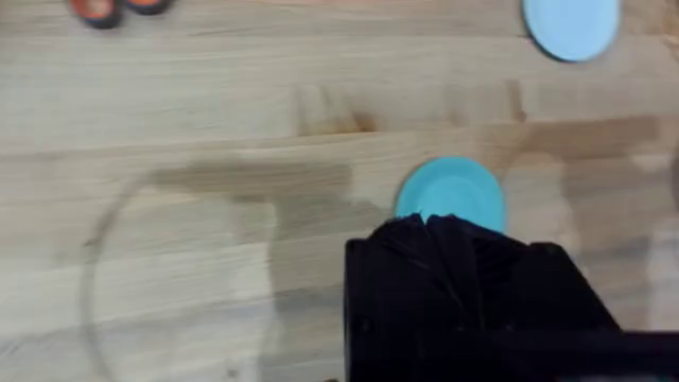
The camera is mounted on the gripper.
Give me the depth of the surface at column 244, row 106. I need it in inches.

That's 13.5in.

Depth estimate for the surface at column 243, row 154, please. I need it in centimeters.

Maybe 34.1cm.

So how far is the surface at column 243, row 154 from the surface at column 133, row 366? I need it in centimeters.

Roughly 19.8cm in a straight line.

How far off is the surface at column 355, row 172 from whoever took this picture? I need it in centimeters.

Its depth is about 36.3cm.

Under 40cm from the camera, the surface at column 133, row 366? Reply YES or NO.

YES.

